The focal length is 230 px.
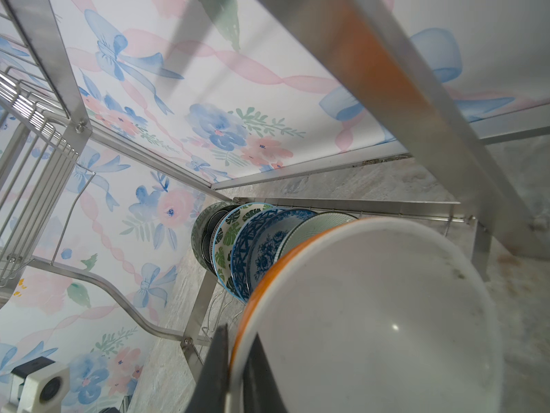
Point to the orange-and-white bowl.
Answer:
[371, 314]

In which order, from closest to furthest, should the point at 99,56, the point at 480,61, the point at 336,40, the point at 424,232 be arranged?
the point at 336,40, the point at 424,232, the point at 480,61, the point at 99,56

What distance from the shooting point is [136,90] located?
428 millimetres

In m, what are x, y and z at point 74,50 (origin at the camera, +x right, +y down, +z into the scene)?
(-0.363, -0.268, 0.364)

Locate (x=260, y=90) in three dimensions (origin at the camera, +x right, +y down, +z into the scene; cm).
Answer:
(-2.4, -15.9, 33.8)

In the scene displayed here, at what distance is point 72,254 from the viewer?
0.606m

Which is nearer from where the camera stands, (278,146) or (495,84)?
(495,84)

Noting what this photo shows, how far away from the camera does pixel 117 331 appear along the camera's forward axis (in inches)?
26.83

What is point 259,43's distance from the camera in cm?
27.0

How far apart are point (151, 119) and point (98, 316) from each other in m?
0.599

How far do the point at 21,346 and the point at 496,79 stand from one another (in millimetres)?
1049

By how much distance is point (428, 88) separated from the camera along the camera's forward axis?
0.085 metres

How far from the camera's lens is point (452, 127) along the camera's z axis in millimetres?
97

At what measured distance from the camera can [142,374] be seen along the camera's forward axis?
64.6 cm

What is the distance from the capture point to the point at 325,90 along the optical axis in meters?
0.308

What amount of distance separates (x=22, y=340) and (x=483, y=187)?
0.958 m

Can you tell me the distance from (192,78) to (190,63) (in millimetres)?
27

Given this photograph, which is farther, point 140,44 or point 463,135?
point 140,44
